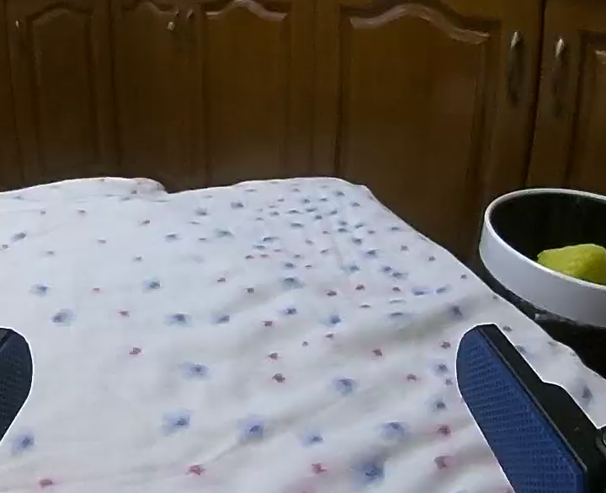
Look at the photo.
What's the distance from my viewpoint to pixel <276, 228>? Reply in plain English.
The depth is 44.8 cm.
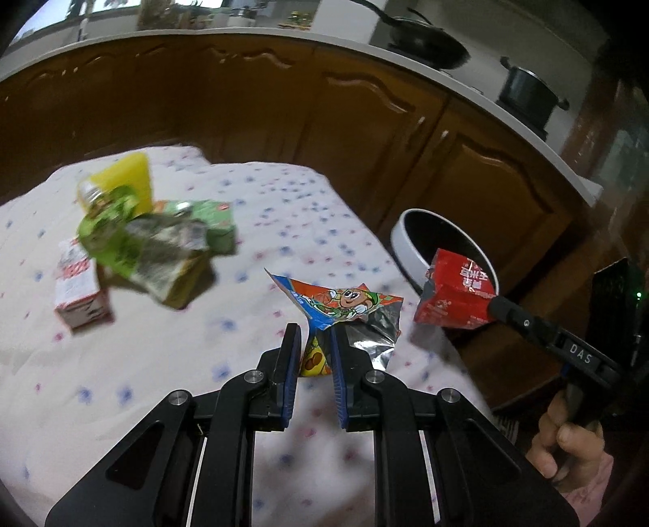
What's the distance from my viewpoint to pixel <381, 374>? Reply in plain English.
The depth is 7.7 cm.
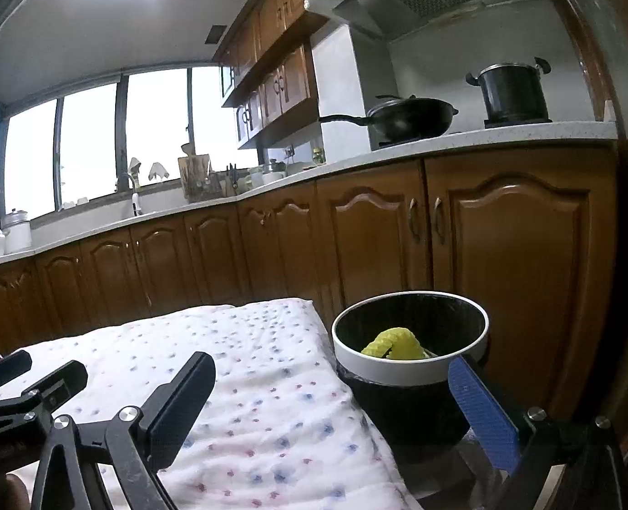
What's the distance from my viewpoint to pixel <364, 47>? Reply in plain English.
The depth is 107.4 cm.
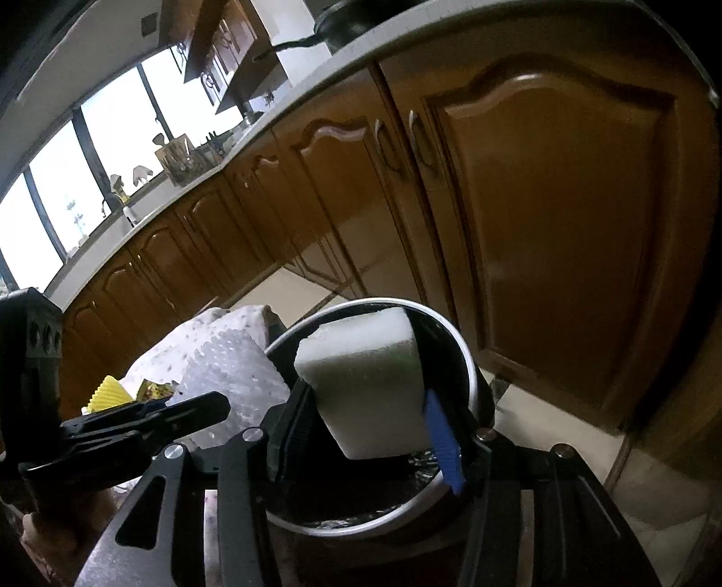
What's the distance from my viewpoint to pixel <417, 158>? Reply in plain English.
The depth is 39.2 cm.
